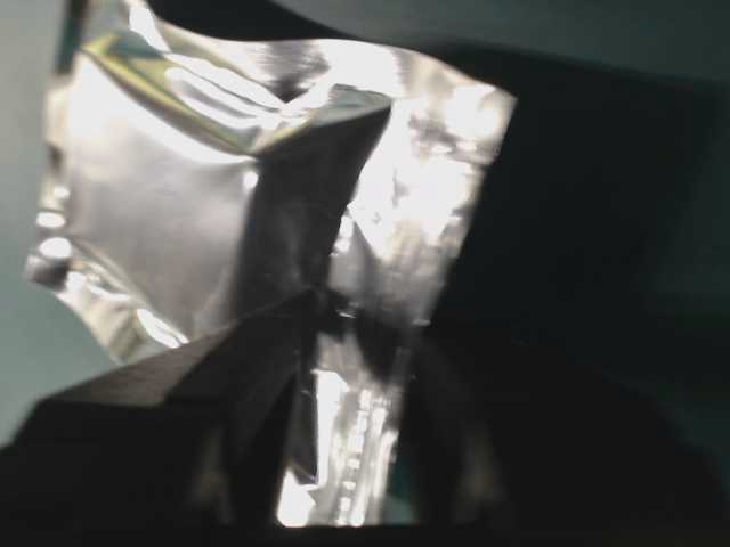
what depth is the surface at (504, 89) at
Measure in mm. 134 mm
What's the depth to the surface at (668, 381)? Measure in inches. 5 in
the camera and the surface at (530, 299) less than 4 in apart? No
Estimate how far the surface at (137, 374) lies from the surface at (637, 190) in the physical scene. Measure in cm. 8 cm
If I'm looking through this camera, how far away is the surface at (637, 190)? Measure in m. 0.12 m
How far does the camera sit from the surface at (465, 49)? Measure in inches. 5 in
